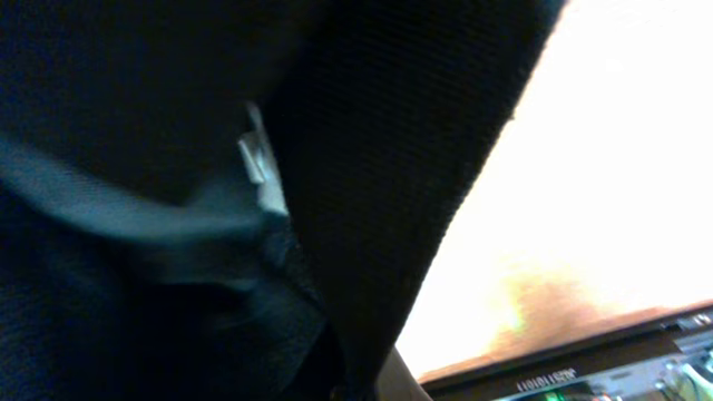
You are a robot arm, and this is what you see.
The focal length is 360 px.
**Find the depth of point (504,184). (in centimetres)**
It's 17.3 cm away.

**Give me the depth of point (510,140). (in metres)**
Approximately 0.157 m.

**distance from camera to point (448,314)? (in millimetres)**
It's 240 mm away.

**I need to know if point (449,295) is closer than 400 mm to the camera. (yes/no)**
yes

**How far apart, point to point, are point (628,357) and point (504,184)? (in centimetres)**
The distance is about 21.1 cm.

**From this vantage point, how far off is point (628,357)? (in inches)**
10.7 in from the camera.

